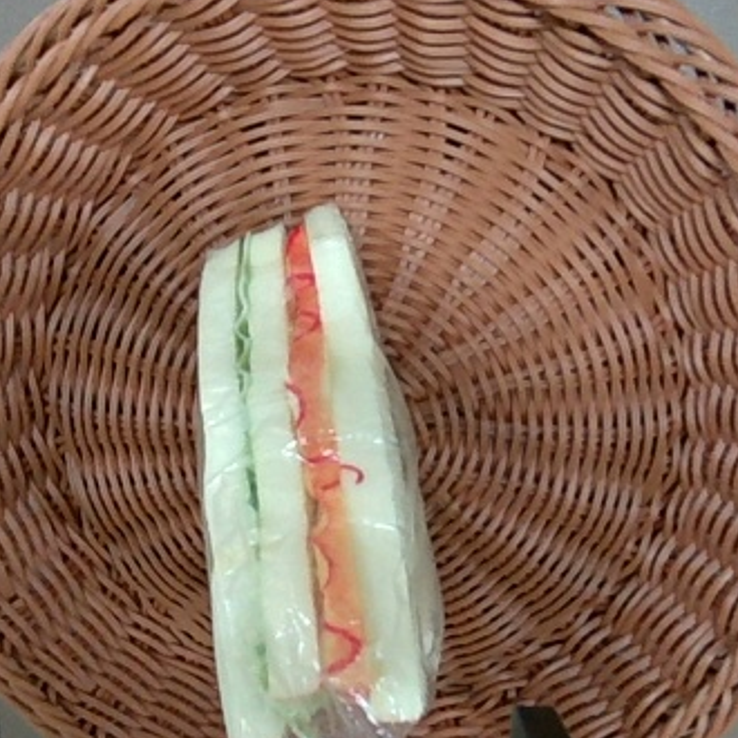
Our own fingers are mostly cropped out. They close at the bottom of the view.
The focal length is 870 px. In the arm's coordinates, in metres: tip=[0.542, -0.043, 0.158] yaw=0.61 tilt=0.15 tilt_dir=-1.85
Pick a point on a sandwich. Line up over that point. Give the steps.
Sandwich: at (309, 542)
Spot straight below the gripper: (292, 622)
Error right in the picture ≈ 0.002 m
Error up in the picture ≈ 0.015 m
Picture right, in the arm's axes = (cos(yaw), sin(yaw)) = (cos(0.61), sin(0.61)) = (0.820, 0.573)
Picture up, in the arm's axes = (-sin(yaw), cos(yaw)) = (-0.573, 0.820)
Move = error right × picture right + error up × picture up = 0.002 × (0.820, 0.573) + 0.015 × (-0.573, 0.820) = (-0.007, 0.013) m
Goal = tip + move = (0.542, -0.043) + (-0.007, 0.013) = (0.535, -0.030) m
Length of the move = √((-0.007)² + 0.013²) = 0.015 m
Already lined up (within 0.02 m)? 0.015 < 0.02, so yes
